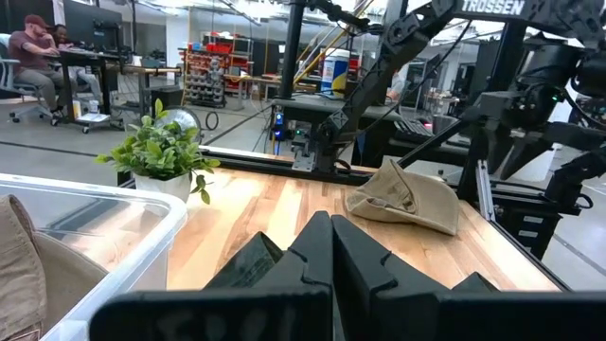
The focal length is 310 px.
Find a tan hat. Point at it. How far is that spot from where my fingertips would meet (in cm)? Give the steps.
Where the fingertips would meet: pixel (334, 226), depth ≈ 11.0 cm
Tan hat: pixel (401, 197), depth ≈ 64.0 cm
Ahead = object depth − fingertip depth = 64.0 − 11.0 = 53.0 cm
Right of the fingertips ≈ 18.9 cm
Down from the fingertips ≈ 3.2 cm
Total distance = √(ahead² + right² + down²) = √(53.0² + 18.9² + 3.2²) = 56.4 cm
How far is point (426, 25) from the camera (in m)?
0.549
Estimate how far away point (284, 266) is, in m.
0.067
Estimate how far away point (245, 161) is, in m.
0.775
